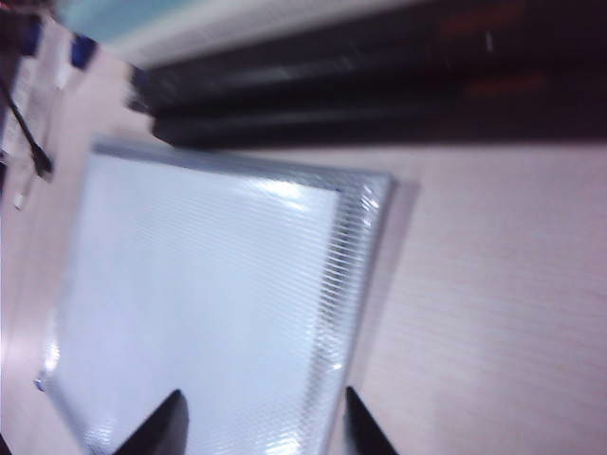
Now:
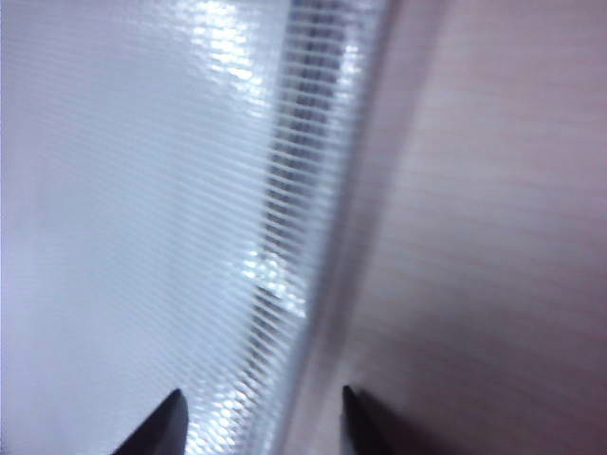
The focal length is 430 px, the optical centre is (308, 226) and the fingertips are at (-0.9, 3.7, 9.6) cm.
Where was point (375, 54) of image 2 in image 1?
[379, 222]
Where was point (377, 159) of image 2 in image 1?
[381, 275]
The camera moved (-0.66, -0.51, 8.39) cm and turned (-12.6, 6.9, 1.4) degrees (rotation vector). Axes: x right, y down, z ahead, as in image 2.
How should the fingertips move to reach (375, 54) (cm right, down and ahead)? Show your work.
Same point in image 1: (379, 222)
Lens distortion: small
Corrected for the turn = (379, 222) rotated by (12.6, -6.9, -1.4) degrees = (326, 125)
Parallax in y = 125 - 54 = 71 px
Pixels from centre = 125 - 226 = -101 px
Depth = (focal length · move down - pixels from centre · move ahead) / parallax = (430 · (-0.51) - (-101) · 8.39) / 71 = (-219.3 - (-847.39)) / 71 = 628.09 / 71 = 8.8 cm
Right of the camera = (x - centre x) · depth / focal length = (375 - 308) · 8.8 / 430 = 1.4 cm
Down from the camera = (y - centre y) · depth / focal length = (54 - 226) · 8.8 / 430 = -3.5 cm
From the fingertips = (right, down, depth) - fingertips = (1.4, -3.5, 8.8) - (-0.9, 3.7, 9.6) = (2.3, -7.2, -0.8) cm
If I closed now, would that point be between the fingertips? no
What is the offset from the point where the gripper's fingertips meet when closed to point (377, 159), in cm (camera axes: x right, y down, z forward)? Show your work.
Same point in image 1: (381, 275)
Lens distortion: small
Corrected for the turn = (381, 275) rotated by (12.6, -6.9, -1.4) degrees = (328, 179)
Parallax in x = 328 - 377 = -49 px
Pixels from centre = 328 - 308 = 20 px
Depth = (focal length · move right - pixels from centre · move ahead) / parallax = (430 · (-0.66) - 20 · 8.39) / (-49) = (-283.8 - 167.8) / (-49) = -451.6 / (-49) = 9.2 cm
Right of the camera = (x - centre x) · depth / focal length = (377 - 308) · 9.2 / 430 = 1.5 cm
Down from the camera = (y - centre y) · depth / focal length = (159 - 226) · 9.2 / 430 = -1.4 cm
From the fingertips = (right, down, depth) - fingertips = (1.5, -1.4, 9.2) - (-0.9, 3.7, 9.6) = (2.4, -5.1, -0.4) cm
If I closed now, would that point be between the fingertips? no
